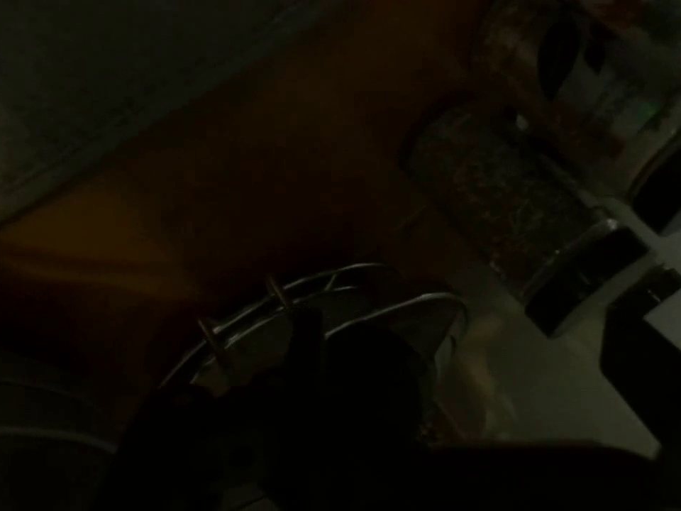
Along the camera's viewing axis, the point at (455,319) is 229 millimeters out.
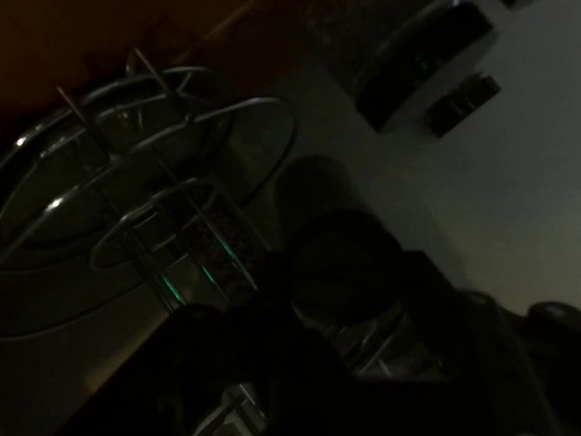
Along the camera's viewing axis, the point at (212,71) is 198 millimeters out.
